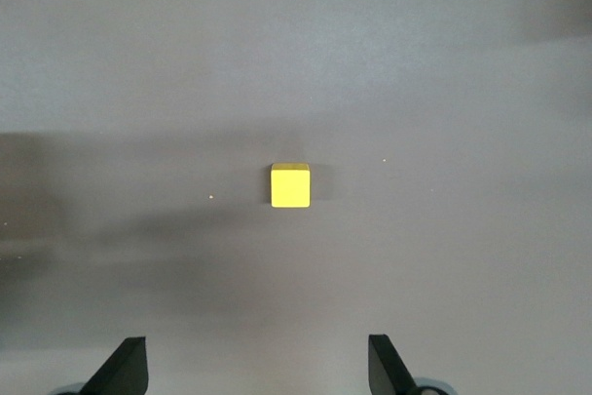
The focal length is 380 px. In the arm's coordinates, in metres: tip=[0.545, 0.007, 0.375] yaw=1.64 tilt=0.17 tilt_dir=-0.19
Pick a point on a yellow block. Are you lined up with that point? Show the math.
Yellow block: at (290, 177)
Spot straight below the gripper: (282, 179)
Error right in the image ≈ 0.010 m
Error up in the image ≈ 0.003 m
Image right, in the arm's axes = (cos(yaw), sin(yaw)) = (cos(1.64), sin(1.64)) = (-0.069, 0.998)
Image up, in the arm's axes = (-sin(yaw), cos(yaw)) = (-0.998, -0.069)
Move = error right × image right + error up × image up = 0.010 × (-0.069, 0.998) + 0.003 × (-0.998, -0.069) = (-0.004, 0.010) m
New position = tip + move = (0.545, 0.007) + (-0.004, 0.010) = (0.541, 0.017) m
Distance to move = √((-0.004)² + 0.010²) = 0.011 m
Lined up (within 0.02 m)? 0.011 < 0.02, so yes
